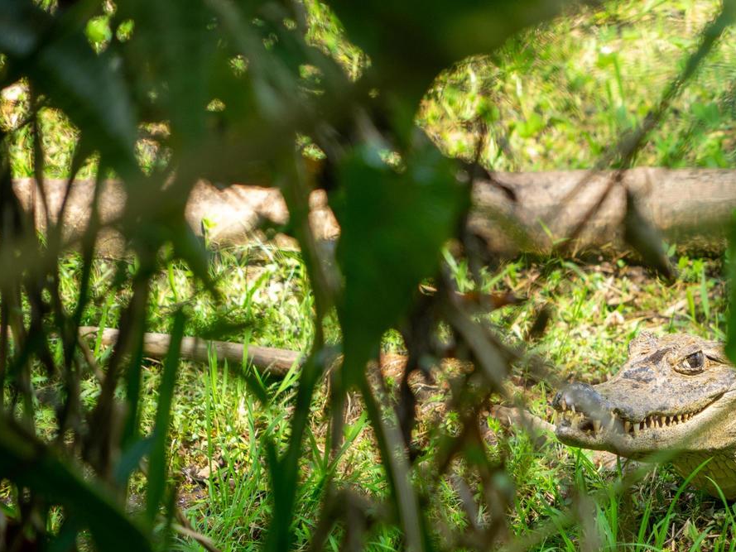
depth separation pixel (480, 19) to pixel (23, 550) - 18cm
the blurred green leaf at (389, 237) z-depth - 75cm
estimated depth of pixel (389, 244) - 75cm
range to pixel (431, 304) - 84cm
